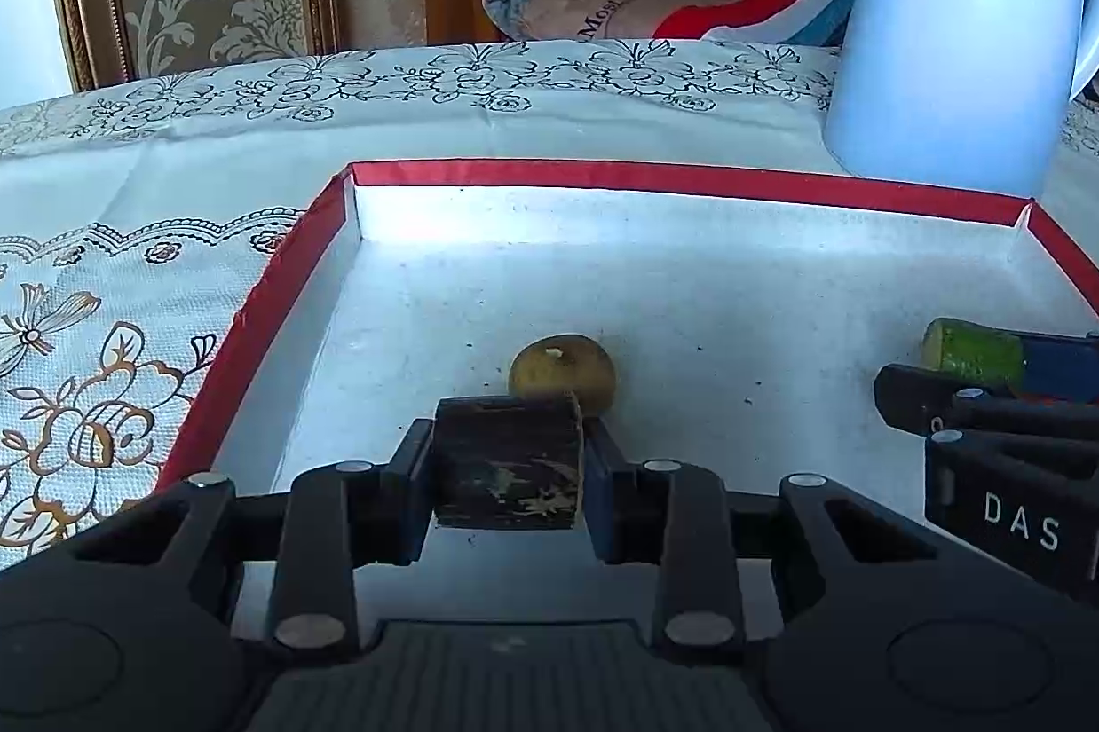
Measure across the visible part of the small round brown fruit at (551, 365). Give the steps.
True size ≈ 2.9 cm
Edges: (516, 356), (616, 384)
Size in the image = √((616 − 516)² + (384 − 356)²) = 104 px
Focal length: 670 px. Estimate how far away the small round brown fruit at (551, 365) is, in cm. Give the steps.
Depth = focal length × true size / size in the image = 670 × 2.9 / 104 = 18.7 cm
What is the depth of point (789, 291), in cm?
23.8
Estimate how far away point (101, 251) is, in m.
0.27
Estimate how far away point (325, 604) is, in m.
0.07
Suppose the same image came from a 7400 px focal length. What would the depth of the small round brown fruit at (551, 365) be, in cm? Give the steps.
Depth = focal length × true size / size in the image = 7400 × 2.9 / 104 = 206.3 cm
